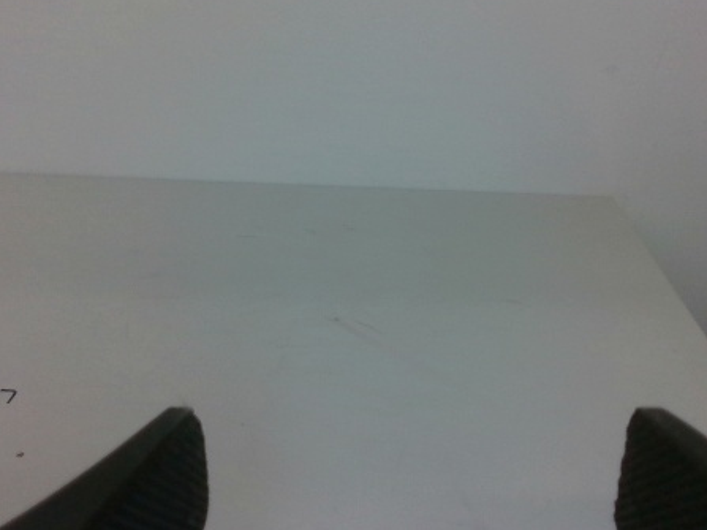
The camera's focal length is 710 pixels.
How far away from the viewer does the spot at pixel <162, 90> sit?
Answer: Maybe 0.622 metres.
distance camera the spot at pixel <616, 15>
Answer: Approximately 0.579 metres.
What's the camera's distance to the spot at pixel <646, 236>?
Answer: The depth is 0.669 metres.
Between the spot at pixel <162, 90> and the spot at pixel <609, 420>, how far is it?
Answer: It's about 0.451 metres.
